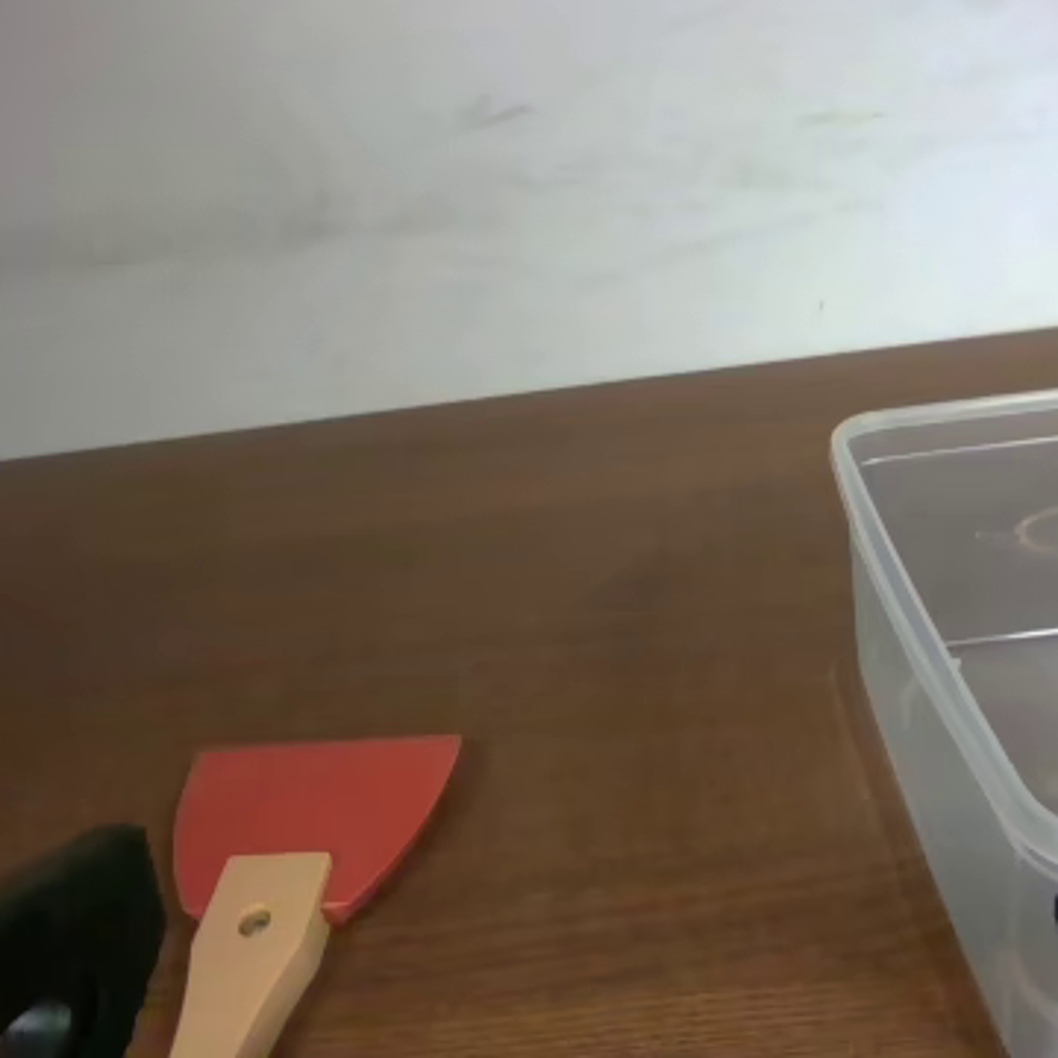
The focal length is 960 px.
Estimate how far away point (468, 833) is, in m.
0.317
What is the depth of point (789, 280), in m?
0.592
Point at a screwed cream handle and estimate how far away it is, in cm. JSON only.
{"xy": [265, 930], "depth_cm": 27.3}
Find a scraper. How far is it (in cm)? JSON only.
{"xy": [304, 812], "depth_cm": 31.2}
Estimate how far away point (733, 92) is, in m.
0.537
